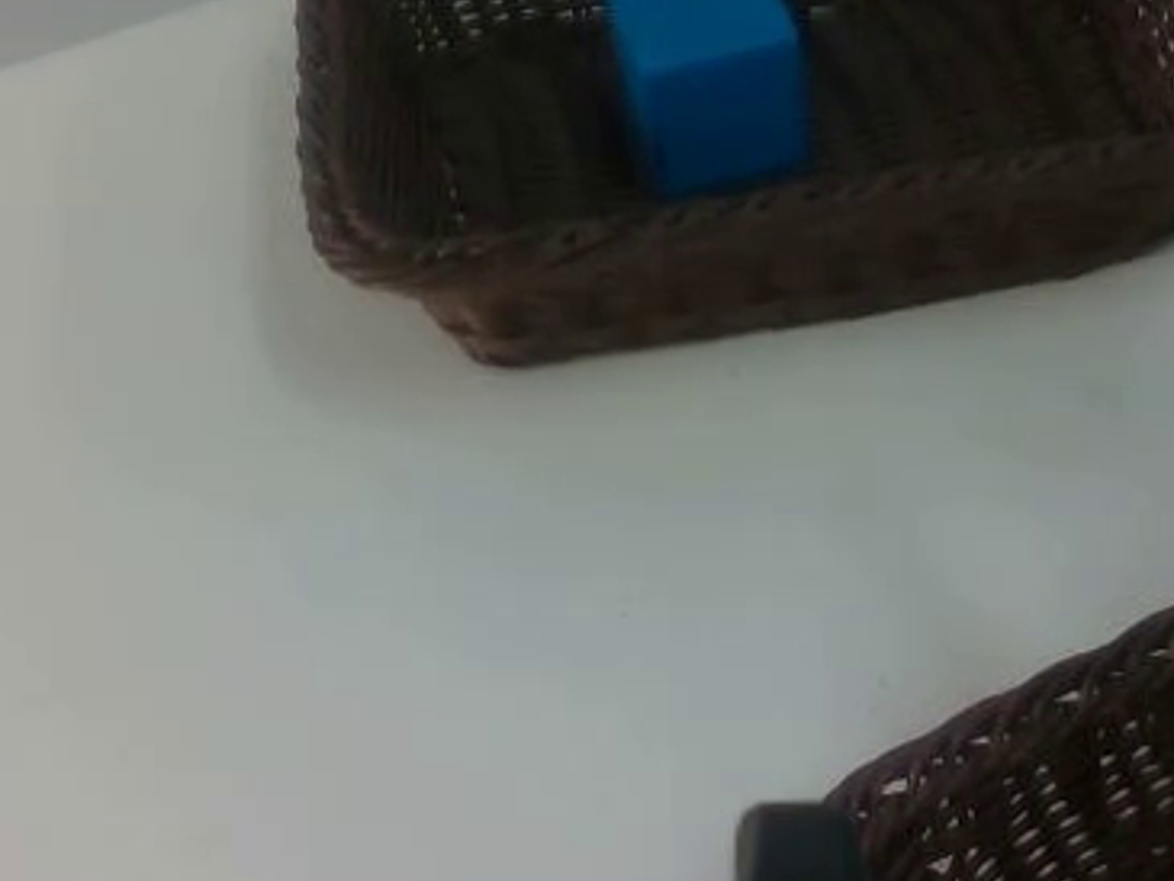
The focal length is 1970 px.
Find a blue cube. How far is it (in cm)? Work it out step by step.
Location: (699, 24)
Edge pixels: (625, 89), (799, 55)
Apparent size = √((799 − 625)² + (89 − 55)²) = 177 px
Real size ≈ 5.3 cm
Depth = focal length × real size / apparent size = 1970 × 5.3 / 177 = 59.0 cm
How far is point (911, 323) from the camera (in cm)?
59.7
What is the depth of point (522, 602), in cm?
54.2
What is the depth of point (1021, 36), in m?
0.659
